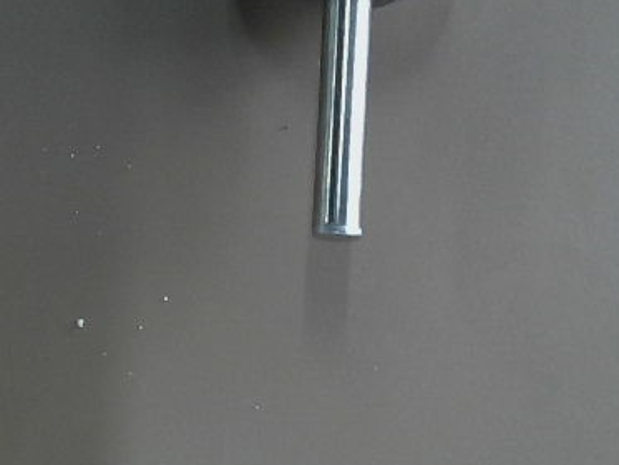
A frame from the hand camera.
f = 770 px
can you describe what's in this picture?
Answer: a shiny silver metal rod or handle reaches in from the top over a plain grey-brown surface with some tiny whitish crumbs on it.
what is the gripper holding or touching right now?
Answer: can't tell, no gripper fingers are clearly visible
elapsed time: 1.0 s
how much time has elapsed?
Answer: 1.0 s
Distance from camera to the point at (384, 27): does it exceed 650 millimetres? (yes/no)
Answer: no
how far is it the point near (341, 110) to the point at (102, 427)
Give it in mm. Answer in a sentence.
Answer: That's roughly 168 millimetres.
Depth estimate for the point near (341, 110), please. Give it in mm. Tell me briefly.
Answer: Looks like 289 millimetres.
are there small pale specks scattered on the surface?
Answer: yes, a few
